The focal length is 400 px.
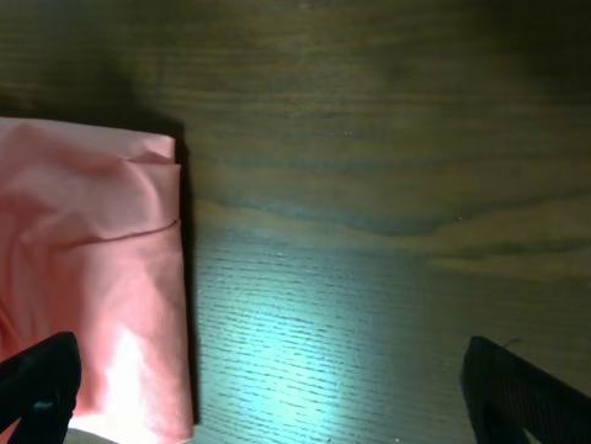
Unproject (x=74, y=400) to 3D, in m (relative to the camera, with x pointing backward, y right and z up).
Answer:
(-0.091, -0.052, -0.042)

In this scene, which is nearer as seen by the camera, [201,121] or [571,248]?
[571,248]

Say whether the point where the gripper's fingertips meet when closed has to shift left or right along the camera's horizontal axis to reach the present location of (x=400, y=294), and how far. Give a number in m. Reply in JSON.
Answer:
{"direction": "right", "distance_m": 0.065}

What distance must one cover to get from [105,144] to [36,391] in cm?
19.1

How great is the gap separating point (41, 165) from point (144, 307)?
11.1 centimetres

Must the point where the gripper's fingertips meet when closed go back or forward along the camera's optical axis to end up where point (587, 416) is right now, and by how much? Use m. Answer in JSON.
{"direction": "back", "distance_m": 0.031}

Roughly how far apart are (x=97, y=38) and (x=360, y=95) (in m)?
0.172

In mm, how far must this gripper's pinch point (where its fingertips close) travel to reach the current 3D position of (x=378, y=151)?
153

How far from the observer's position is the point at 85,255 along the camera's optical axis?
0.232 m

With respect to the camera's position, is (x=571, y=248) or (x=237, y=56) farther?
(x=237, y=56)

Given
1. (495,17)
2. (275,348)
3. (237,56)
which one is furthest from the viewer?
(275,348)

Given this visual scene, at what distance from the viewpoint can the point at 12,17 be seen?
0.853 feet

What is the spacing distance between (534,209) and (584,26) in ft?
0.281

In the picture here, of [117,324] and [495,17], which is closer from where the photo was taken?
[495,17]

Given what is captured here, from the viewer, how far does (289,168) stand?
0.762ft

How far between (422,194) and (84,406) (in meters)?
0.250

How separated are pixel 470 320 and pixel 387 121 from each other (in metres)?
0.117

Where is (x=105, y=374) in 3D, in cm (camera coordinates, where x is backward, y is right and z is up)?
(-24.3, -11.9, -9.5)

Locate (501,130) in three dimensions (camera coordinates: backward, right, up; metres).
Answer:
(-0.205, 0.102, 0.046)

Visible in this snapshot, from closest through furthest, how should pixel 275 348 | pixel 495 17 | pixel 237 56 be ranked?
pixel 495 17
pixel 237 56
pixel 275 348

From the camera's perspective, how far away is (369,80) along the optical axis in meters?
0.215

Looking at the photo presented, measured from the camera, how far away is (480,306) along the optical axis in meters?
0.220

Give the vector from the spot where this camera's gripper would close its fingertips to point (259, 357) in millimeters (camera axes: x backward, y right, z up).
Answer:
(-162, -18, -52)

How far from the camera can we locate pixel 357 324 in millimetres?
238

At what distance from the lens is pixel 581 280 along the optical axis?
8.16 inches

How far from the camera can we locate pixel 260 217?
241 mm

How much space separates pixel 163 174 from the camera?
0.756 ft
